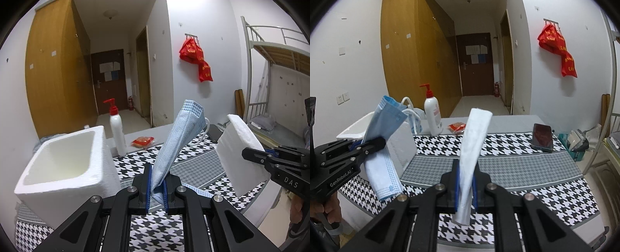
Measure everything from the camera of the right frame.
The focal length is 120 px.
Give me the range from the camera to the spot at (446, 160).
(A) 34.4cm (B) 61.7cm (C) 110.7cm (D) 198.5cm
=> A
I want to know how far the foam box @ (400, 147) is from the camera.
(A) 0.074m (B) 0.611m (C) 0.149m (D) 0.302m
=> D
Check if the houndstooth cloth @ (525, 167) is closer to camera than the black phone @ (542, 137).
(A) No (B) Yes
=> B
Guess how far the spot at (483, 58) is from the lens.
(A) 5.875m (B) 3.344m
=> B
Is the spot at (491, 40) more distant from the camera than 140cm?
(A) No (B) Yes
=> B
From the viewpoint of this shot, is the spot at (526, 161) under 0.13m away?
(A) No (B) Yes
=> A
